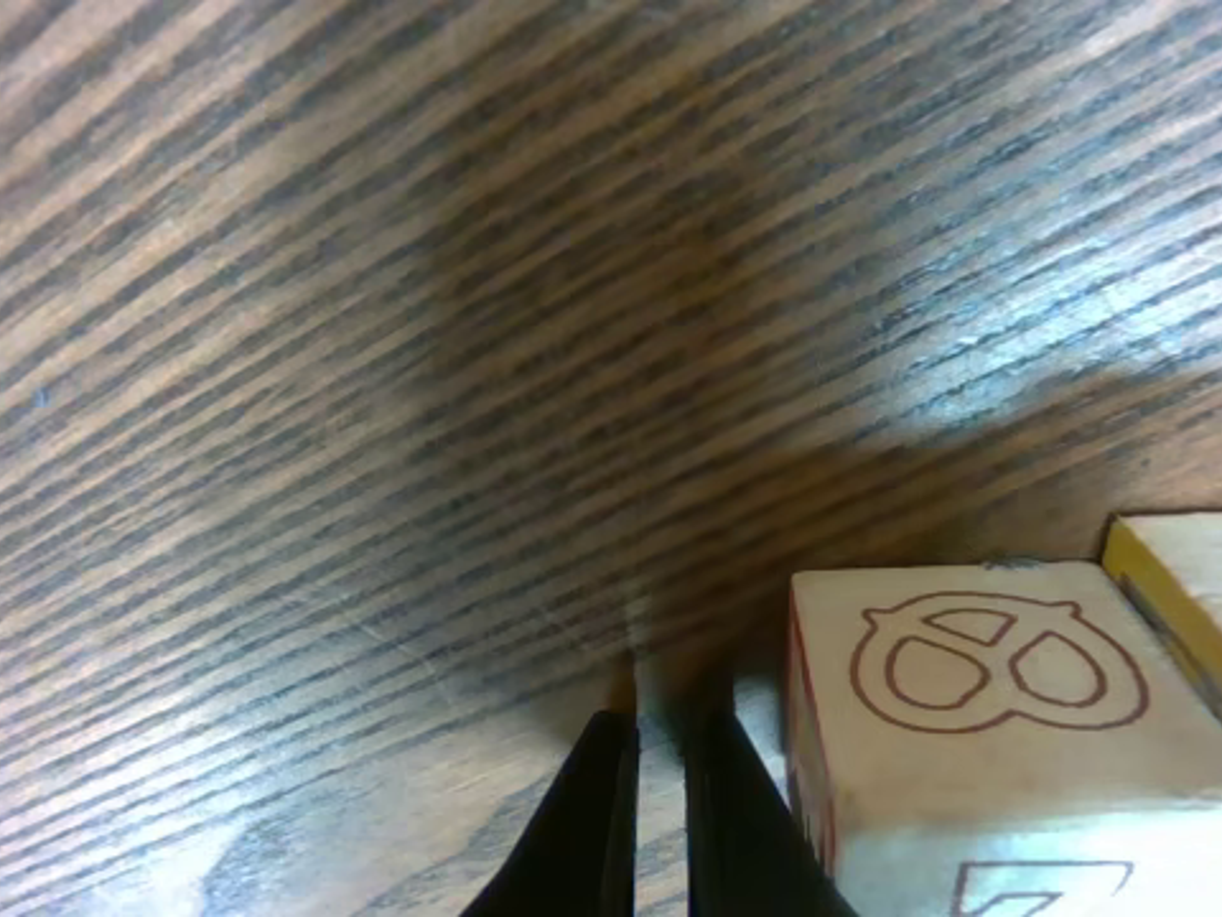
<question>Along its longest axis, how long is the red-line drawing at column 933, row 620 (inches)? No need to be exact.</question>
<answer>Roughly 1 in.</answer>
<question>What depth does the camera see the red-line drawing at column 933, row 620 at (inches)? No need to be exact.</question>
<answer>Roughly 3 in.</answer>
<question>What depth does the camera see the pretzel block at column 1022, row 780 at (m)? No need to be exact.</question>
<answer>Roughly 0.06 m.</answer>
